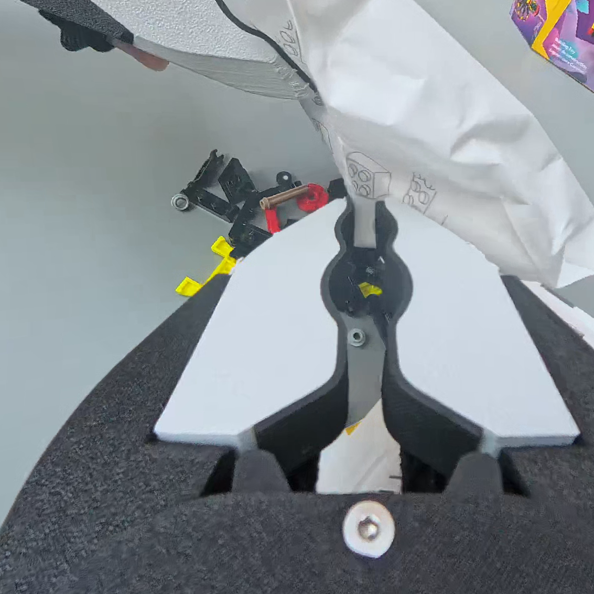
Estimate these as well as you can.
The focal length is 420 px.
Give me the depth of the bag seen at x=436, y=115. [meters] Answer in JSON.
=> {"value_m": 0.089}
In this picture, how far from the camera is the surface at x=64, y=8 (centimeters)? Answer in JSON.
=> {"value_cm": 11.8}
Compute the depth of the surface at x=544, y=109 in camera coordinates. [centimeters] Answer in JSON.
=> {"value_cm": 24.0}
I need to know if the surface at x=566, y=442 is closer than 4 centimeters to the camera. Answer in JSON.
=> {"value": false}
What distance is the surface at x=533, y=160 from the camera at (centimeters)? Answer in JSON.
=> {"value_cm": 9.5}
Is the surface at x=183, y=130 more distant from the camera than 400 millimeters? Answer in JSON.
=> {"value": false}
